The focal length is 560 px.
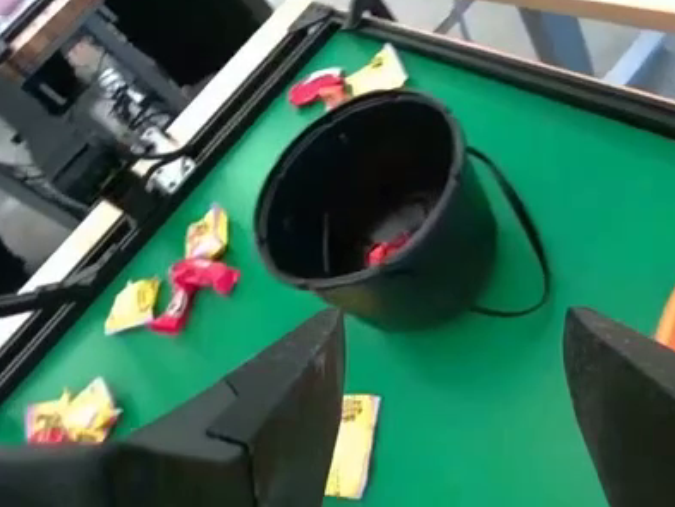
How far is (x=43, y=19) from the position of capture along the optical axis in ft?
5.655

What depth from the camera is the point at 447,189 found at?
347mm

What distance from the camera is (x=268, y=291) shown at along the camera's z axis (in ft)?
1.972

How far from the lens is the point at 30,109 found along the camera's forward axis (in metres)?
0.703

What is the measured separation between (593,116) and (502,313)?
20.1 cm

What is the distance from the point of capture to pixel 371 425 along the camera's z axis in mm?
447

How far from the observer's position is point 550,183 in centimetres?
46.6

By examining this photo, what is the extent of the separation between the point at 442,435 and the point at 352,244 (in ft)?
0.627

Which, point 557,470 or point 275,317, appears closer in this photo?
point 557,470

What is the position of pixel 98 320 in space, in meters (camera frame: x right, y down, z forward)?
(-0.303, 0.085, 0.756)

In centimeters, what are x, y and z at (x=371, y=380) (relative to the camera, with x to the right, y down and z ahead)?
(3.0, 10.7, 47.4)

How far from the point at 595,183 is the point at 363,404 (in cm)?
26.6

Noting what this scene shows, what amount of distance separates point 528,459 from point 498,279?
5.64 inches

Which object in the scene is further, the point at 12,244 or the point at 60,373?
the point at 12,244

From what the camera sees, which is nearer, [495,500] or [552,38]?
[495,500]

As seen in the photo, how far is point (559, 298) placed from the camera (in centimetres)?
41.3

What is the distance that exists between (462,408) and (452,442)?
0.026 metres

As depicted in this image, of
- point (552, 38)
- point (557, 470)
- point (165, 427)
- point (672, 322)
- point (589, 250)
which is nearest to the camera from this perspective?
point (165, 427)

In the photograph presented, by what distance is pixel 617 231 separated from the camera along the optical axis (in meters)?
0.409

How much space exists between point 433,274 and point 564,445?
145mm

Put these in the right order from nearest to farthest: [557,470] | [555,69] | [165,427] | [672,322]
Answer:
[165,427] < [672,322] < [557,470] < [555,69]

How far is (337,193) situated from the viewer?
1.646ft

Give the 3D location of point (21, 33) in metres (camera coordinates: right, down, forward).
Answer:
(-0.937, -0.659, 1.759)
